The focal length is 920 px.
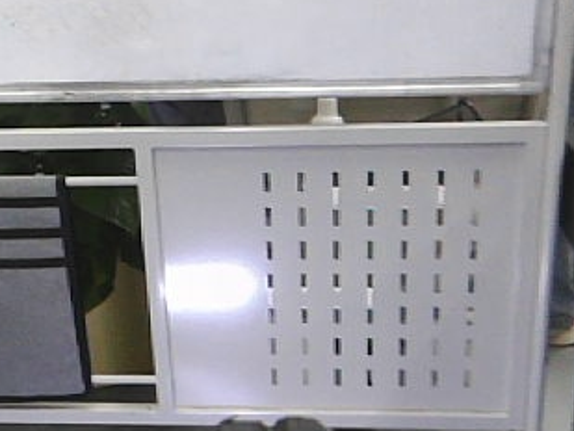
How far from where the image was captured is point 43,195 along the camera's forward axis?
105.2 cm

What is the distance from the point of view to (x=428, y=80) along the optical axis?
39.34 inches

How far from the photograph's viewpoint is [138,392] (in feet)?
4.012

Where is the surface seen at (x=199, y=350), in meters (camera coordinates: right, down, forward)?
(-0.109, 0.168, 1.130)

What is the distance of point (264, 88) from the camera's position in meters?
1.005

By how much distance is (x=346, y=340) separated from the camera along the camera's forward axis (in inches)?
43.74

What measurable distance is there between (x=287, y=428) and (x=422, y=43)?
0.911 metres

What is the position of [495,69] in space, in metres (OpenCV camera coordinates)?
(0.220, -0.154, 0.993)

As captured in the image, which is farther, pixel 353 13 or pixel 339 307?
pixel 339 307

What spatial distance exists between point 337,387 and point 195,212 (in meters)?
0.283

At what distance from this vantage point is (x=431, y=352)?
1110 millimetres

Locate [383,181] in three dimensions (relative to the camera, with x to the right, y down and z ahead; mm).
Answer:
(108, -38, 1039)

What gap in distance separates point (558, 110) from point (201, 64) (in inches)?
15.05

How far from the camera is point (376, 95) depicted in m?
1.003

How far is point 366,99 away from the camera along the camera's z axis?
1.048 m

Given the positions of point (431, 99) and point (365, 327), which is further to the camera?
point (365, 327)

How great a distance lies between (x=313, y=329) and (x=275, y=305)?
55 mm

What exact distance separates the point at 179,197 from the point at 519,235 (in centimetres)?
38.9

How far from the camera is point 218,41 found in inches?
39.20

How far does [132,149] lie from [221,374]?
30.6 cm
